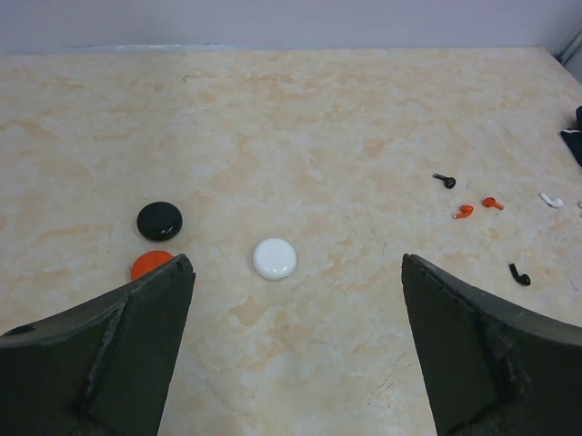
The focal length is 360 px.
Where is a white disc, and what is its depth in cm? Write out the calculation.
Location: (275, 259)
Opposite edges: (252, 259), (296, 259)
Size in pixels = 296 - 252 = 44 px
Physical size: about 5.0 cm
Depth = focal length * physical size / size in pixels = 360 * 5.0 / 44 = 40.9 cm
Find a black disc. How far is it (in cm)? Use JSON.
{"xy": [160, 222], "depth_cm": 39.7}
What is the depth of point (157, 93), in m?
0.532
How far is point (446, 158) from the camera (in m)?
0.552
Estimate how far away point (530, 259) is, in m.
0.472
